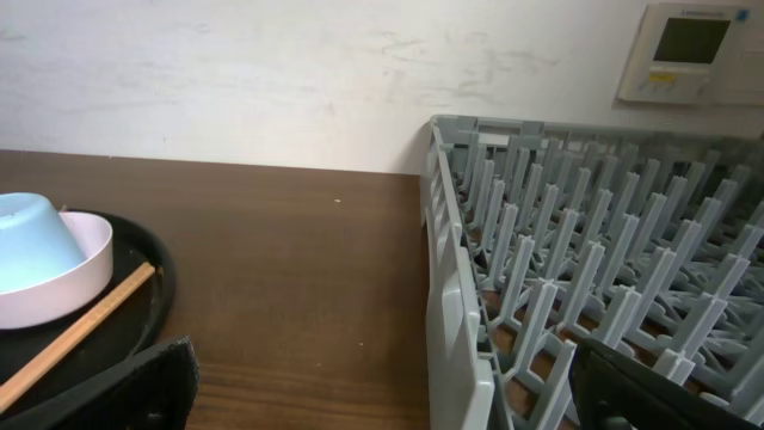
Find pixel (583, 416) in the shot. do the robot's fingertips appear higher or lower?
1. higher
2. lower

1

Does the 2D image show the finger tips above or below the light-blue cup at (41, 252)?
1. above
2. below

2

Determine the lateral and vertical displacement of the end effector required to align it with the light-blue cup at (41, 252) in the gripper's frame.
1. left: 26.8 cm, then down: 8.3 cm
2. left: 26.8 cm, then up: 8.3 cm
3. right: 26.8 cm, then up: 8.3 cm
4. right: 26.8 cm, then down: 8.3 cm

1

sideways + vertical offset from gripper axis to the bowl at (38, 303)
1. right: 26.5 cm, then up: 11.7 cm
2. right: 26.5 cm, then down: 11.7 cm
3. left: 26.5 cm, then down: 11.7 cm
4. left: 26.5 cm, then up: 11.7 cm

3

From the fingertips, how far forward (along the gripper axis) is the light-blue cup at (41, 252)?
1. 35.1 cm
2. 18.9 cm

2

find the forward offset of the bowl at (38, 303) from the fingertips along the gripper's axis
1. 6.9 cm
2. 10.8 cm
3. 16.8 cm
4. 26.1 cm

3

